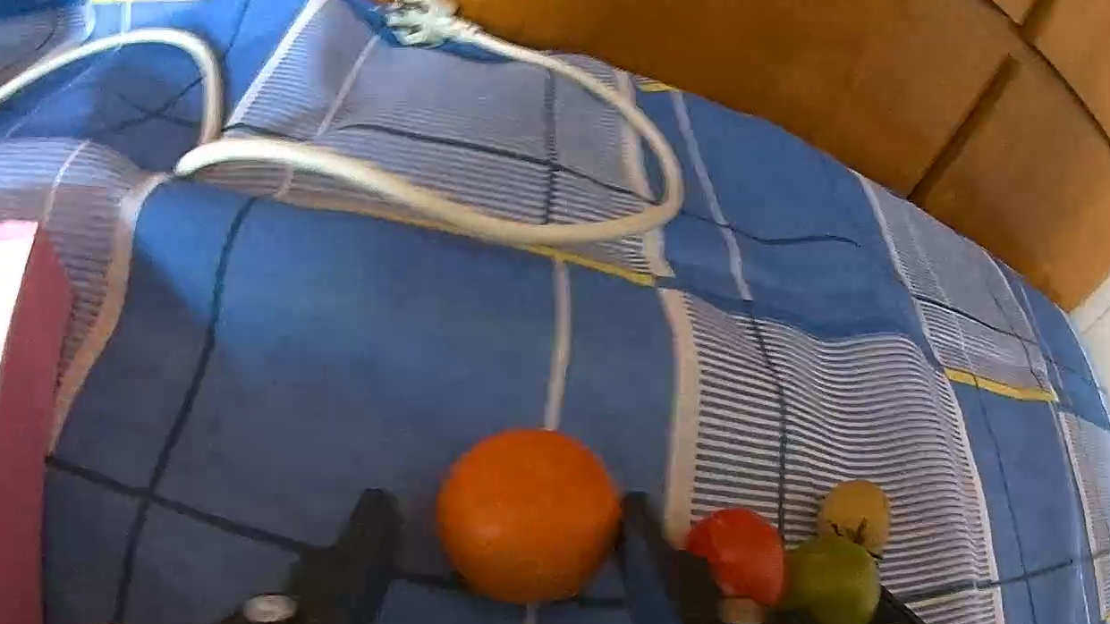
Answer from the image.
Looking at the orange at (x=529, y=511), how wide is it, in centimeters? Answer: 3.7cm
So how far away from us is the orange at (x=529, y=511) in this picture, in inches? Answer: 4.0in
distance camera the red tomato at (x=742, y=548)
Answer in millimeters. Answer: 120mm
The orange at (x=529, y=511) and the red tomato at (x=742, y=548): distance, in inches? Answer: 2.4in
